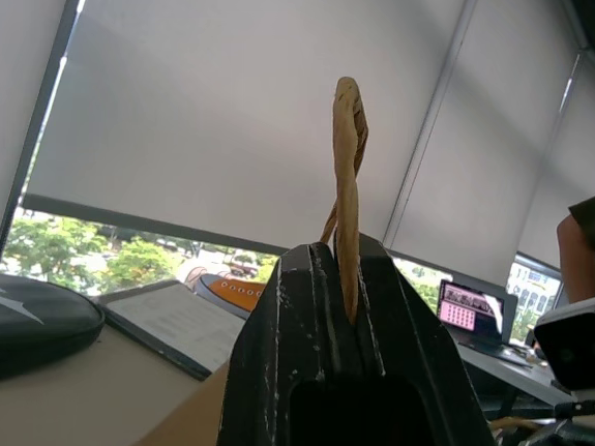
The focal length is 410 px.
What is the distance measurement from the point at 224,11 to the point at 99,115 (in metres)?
0.374

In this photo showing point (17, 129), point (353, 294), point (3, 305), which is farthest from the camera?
point (17, 129)

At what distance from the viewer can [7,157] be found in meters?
0.636

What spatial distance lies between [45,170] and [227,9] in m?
0.523

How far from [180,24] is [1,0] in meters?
0.329

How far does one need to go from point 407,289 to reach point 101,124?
81.2 centimetres

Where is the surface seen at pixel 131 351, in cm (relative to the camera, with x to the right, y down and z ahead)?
(-21.0, 16.4, 51.4)

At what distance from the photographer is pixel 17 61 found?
2.031 feet

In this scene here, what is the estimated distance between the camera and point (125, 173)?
32.15 inches

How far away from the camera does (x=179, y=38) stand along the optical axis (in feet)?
2.767

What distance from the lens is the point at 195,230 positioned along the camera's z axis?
98.2cm

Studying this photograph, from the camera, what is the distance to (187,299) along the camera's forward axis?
2.173 feet

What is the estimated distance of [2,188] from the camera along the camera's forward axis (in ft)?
2.101

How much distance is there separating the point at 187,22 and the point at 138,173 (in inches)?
13.10

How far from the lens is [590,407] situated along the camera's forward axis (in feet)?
0.709

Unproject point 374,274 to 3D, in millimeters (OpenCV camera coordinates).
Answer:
(13, 9, 70)

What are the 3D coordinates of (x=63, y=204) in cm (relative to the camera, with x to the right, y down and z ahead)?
(-42.8, -3.4, 73.9)

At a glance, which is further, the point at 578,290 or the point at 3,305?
the point at 578,290

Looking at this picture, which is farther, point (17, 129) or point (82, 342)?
point (17, 129)

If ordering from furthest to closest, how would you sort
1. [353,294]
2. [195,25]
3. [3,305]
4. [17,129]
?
[195,25] → [17,129] → [3,305] → [353,294]

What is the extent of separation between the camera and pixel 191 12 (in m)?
0.852

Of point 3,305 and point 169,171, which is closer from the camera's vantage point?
point 3,305

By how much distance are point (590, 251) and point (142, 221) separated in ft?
3.678
